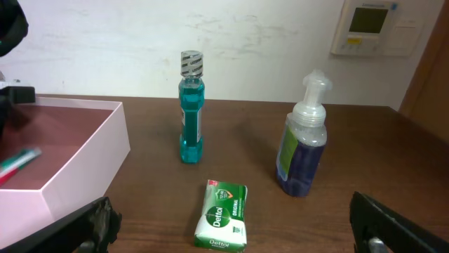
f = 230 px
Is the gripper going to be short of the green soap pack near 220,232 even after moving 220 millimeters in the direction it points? Nope
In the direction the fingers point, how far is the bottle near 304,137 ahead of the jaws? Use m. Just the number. 0.191
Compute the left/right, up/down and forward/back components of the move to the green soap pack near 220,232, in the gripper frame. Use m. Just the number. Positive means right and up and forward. (-0.003, -0.133, 0.102)
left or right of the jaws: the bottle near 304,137 right
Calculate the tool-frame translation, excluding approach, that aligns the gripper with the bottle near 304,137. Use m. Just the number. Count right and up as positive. (0.105, -0.065)
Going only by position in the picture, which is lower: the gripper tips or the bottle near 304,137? The gripper tips
